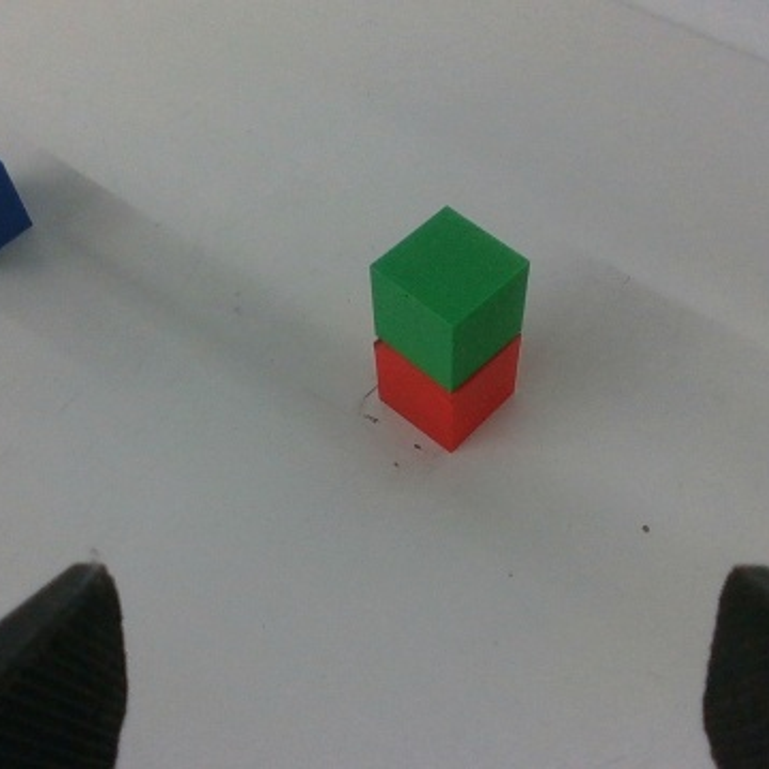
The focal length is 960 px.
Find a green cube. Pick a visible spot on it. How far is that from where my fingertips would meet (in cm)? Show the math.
Where the fingertips would meet: at (406, 650), depth ≈ 11.9 cm
Green cube: at (449, 278), depth ≈ 41.2 cm
Forward = object depth − fingertip depth = 41.2 − 11.9 = 29.3 cm
Right of the fingertips ≈ 3.7 cm
Down from the fingertips ≈ -7.9 cm
Total distance = √(forward² + right² + down²) = √(29.3² + 3.7² + (-7.9)²) = 30.6 cm
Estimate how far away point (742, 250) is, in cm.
56.1
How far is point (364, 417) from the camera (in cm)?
50.0
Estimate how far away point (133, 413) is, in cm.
50.8
